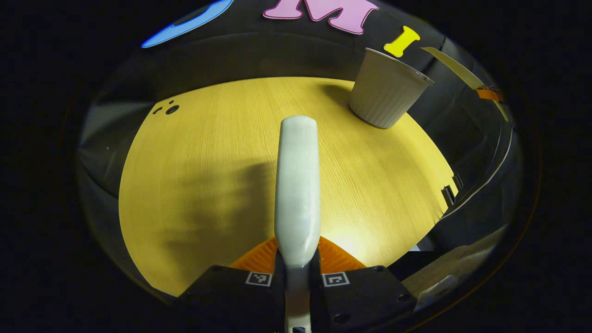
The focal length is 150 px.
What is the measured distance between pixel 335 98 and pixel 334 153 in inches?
9.95

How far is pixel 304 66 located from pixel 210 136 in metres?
0.42

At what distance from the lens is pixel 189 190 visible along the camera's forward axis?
0.700 feet

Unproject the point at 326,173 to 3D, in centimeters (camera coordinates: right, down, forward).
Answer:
(5.8, 0.8, 26.4)

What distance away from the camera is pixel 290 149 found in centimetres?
12.4

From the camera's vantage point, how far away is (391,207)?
24.4cm

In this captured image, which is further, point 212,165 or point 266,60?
point 266,60

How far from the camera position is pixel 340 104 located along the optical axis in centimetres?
39.1

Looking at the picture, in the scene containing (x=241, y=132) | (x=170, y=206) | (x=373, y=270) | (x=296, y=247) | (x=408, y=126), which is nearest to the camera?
(x=373, y=270)

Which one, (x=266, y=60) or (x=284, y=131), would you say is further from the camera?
(x=266, y=60)

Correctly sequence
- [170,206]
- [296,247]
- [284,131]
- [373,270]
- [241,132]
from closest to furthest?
[373,270], [296,247], [284,131], [170,206], [241,132]

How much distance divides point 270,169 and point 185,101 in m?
0.40

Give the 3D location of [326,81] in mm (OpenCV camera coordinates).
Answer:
(121, -388, 467)

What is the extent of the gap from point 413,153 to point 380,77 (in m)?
0.27

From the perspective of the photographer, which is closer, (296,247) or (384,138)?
(296,247)

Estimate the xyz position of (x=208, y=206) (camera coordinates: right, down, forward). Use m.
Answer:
(-0.142, 0.068, 0.208)

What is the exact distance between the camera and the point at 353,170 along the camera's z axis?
276 millimetres

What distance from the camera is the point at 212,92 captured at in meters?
0.36

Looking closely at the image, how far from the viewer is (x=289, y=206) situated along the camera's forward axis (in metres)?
0.10

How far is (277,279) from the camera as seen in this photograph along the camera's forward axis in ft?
0.22

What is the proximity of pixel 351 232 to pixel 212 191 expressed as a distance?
0.25 m

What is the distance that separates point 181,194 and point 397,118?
55.6 centimetres

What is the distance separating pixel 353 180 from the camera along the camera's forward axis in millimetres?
264
